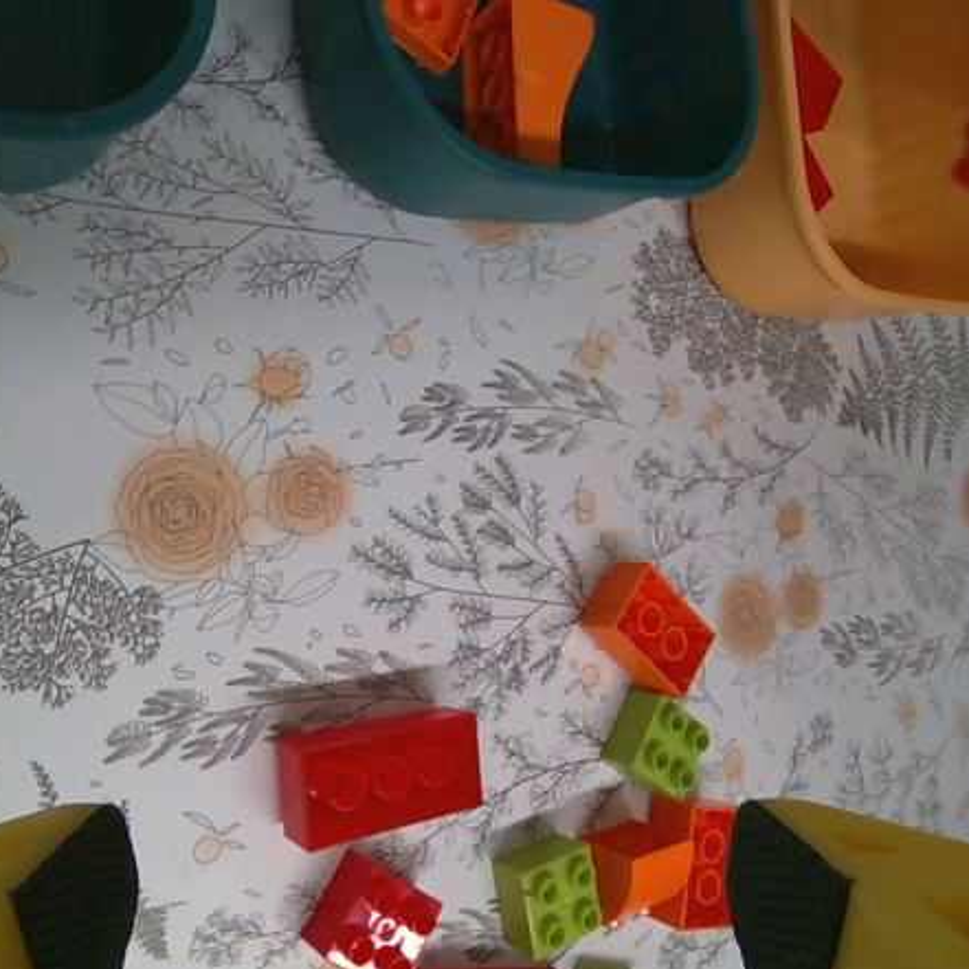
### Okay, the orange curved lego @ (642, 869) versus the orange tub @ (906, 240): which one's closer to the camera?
Going with the orange curved lego.

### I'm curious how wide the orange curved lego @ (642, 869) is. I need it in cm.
3.8 centimeters, roughly.

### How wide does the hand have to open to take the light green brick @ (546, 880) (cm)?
Somewhere near 3.6 centimeters.

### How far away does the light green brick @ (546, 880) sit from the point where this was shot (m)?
The depth is 0.296 meters.

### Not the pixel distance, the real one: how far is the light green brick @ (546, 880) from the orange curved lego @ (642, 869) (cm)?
Close to 3.9 centimeters.

